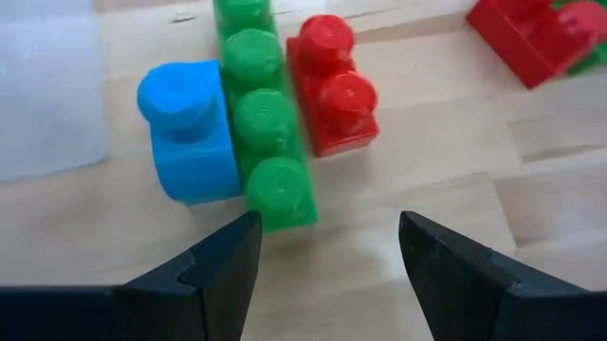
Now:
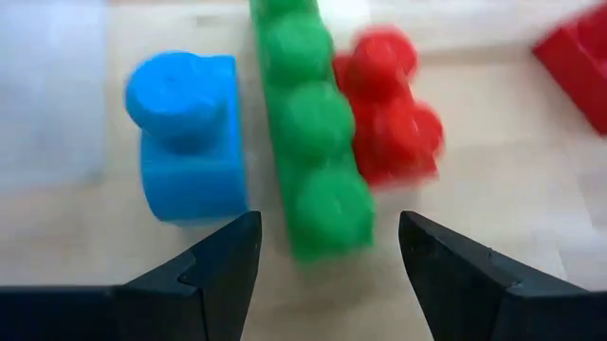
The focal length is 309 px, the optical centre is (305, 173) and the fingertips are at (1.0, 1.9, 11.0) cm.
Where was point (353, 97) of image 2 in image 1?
[303, 73]
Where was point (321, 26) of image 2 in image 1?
[272, 31]
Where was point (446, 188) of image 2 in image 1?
[391, 143]
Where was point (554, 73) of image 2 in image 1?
[485, 38]
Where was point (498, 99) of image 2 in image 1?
[438, 64]
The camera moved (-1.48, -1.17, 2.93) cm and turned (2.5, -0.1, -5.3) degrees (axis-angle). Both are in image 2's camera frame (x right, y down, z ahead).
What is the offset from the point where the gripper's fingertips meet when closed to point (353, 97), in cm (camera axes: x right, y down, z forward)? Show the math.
Match in image 1: (303, 73)
Lens distortion: small
Without the rotation = (303, 73) rotated by (-2.5, 0.1, 5.3) degrees = (312, 88)
Disparity in x = 312 - 353 = -41 px
Pixels from centre = 312 - 305 = 7 px
Depth = (focal length * move right - pixels from centre * move ahead) / disparity = (309 * (-1.48) - 7 * 2.93) / (-41) = (-457.32 - 20.51) / (-41) = -477.83 / (-41) = 11.7 cm
Right of the camera = (x - centre x) * depth / focal length = (353 - 305) * 11.7 / 309 = 1.8 cm
Down from the camera = (y - centre y) * depth / focal length = (97 - 173) * 11.7 / 309 = -2.9 cm
Offset = (right, down, depth) - fingertips = (1.8, -2.9, 11.7) - (1.0, 1.9, 11.0) = (0.8, -4.8, 0.7) cm
Between the fingers? no
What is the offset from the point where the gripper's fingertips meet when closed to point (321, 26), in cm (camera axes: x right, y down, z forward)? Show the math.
Match in image 1: (272, 31)
Lens distortion: small
Without the rotation = (272, 31) rotated by (-2.5, 0.1, 5.3) degrees = (286, 45)
Disparity in x = 286 - 321 = -35 px
Pixels from centre = 286 - 305 = -19 px
Depth = (focal length * move right - pixels from centre * move ahead) / disparity = (309 * (-1.48) - (-19) * 2.93) / (-35) = (-457.32 - (-55.67)) / (-35) = -401.65 / (-35) = 11.5 cm
Right of the camera = (x - centre x) * depth / focal length = (321 - 305) * 11.5 / 309 = 0.6 cm
Down from the camera = (y - centre y) * depth / focal length = (26 - 173) * 11.5 / 309 = -5.5 cm
Offset = (right, down, depth) - fingertips = (0.6, -5.5, 11.5) - (1.0, 1.9, 11.0) = (-0.4, -7.4, 0.5) cm
Between the fingers? no
